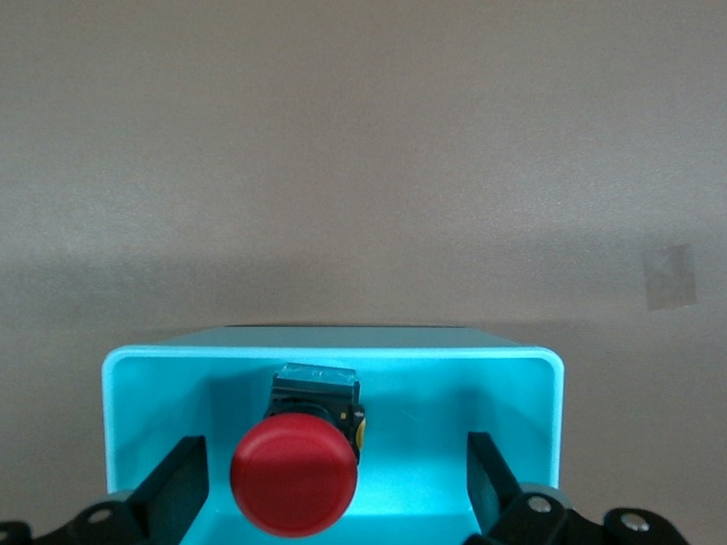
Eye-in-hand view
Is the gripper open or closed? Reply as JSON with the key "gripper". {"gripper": "open"}
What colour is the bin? bright light blue
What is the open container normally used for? holding or storing things
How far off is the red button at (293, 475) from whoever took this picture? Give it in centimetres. Approximately 14.0 centimetres
